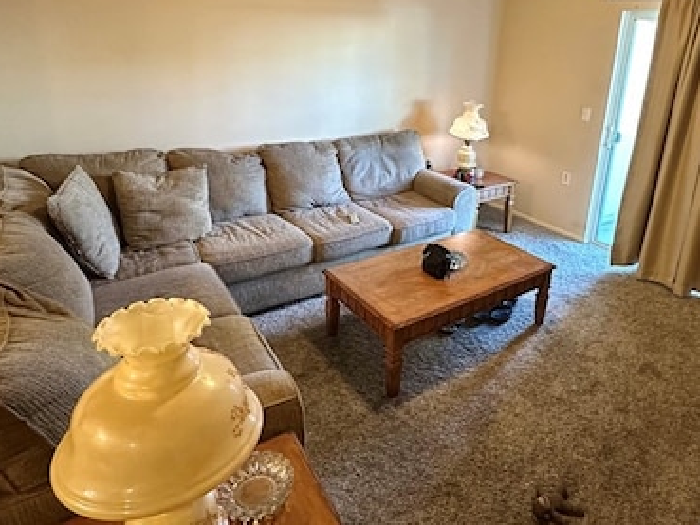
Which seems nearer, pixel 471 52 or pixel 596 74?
pixel 596 74

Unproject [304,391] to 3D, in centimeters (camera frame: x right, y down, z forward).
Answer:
(-17, 57, 246)

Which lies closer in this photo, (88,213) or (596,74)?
(88,213)

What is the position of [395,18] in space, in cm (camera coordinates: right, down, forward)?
(36, -193, 365)

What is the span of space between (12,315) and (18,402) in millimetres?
403

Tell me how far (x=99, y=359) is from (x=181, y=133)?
6.94 ft

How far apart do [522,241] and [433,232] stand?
101 cm

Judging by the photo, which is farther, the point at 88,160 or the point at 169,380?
the point at 88,160

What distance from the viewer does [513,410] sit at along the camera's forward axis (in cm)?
225

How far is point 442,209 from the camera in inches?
136

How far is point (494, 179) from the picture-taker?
13.2ft

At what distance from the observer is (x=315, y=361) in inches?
104

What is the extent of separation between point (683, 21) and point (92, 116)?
11.9ft

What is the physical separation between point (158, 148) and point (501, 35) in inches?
117

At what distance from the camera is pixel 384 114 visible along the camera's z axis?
155 inches

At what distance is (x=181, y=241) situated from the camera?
2.89 meters

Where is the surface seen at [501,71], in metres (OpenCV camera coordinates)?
(1.41, -1.78, 4.20)

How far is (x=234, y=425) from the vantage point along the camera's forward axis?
37.3 inches

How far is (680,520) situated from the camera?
5.67 ft

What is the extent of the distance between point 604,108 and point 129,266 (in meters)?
3.29

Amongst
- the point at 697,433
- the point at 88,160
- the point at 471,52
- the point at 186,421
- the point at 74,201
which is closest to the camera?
the point at 186,421

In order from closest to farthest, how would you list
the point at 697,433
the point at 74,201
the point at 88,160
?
the point at 697,433 → the point at 74,201 → the point at 88,160

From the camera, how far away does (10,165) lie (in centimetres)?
287
